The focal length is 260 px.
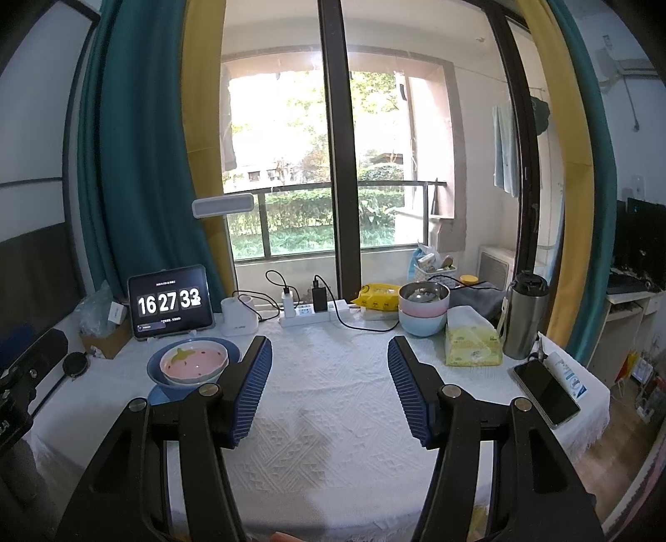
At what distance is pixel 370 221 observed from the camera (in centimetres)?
233.1

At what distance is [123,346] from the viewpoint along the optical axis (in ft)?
1.707

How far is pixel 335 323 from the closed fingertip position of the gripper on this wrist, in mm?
545

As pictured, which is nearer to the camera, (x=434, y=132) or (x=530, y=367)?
(x=530, y=367)

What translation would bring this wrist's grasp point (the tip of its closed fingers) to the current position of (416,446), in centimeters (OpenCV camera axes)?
(12.2, 21.1, 16.0)

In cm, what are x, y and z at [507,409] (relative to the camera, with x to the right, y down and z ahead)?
(6.2, 4.8, 6.4)

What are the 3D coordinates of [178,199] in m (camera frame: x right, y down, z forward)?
(-0.394, -0.191, 0.566)

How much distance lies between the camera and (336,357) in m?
0.522

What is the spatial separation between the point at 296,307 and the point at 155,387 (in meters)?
0.441

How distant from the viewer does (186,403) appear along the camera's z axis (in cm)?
6.7

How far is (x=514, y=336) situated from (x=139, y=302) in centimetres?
91.5

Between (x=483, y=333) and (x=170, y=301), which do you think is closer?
(x=483, y=333)

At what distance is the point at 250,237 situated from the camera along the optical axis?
85.56 inches

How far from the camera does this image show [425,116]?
6.521ft

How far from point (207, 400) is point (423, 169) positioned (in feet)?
8.359

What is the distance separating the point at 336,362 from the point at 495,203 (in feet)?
8.188

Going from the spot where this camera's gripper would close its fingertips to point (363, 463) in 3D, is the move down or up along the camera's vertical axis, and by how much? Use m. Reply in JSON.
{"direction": "down", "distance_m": 0.222}

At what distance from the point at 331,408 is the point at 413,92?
2.563m

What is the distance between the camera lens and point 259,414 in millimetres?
374

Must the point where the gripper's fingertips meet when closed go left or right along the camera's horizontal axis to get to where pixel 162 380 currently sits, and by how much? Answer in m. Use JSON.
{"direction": "left", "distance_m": 0.264}

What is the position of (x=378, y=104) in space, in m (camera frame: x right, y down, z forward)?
(0.439, -1.514, 1.937)

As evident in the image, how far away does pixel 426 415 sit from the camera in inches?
2.71

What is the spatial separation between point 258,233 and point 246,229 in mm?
119

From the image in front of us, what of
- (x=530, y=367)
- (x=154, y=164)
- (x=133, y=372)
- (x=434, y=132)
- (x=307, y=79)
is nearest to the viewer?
(x=530, y=367)

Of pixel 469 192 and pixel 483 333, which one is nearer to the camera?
pixel 483 333

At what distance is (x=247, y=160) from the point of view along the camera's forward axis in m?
1.724

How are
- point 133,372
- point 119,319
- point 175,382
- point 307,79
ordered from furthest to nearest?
point 307,79, point 119,319, point 133,372, point 175,382
